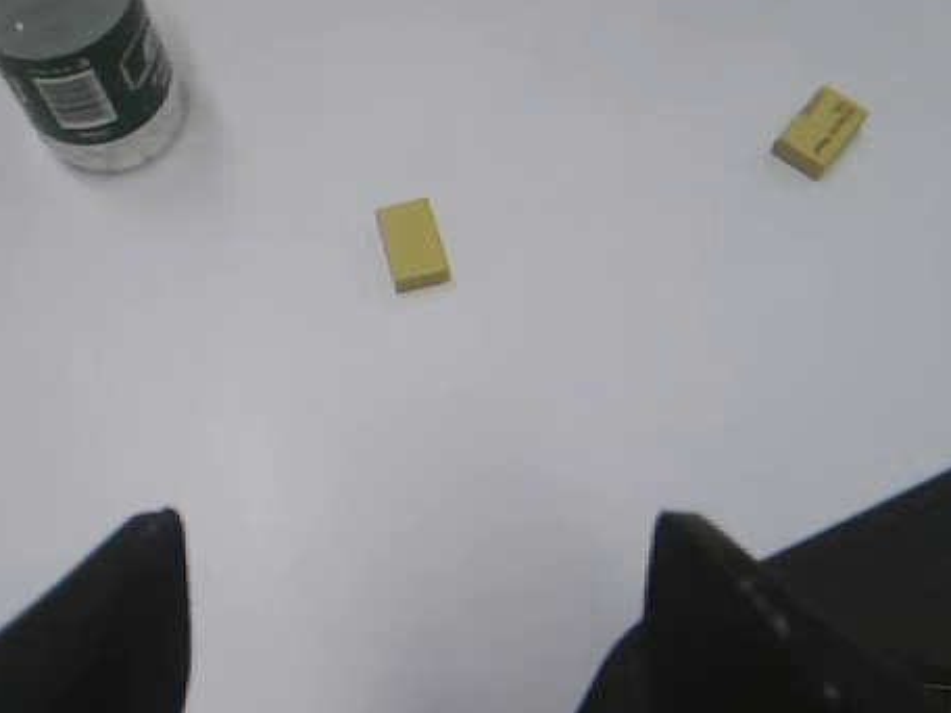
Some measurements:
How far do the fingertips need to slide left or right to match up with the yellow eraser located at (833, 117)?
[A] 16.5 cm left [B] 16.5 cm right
[B]
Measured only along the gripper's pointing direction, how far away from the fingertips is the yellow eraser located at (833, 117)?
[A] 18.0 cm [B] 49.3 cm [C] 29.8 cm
[C]
